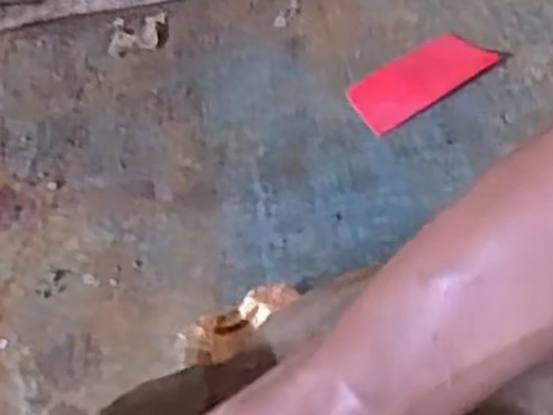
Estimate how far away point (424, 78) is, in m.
0.633
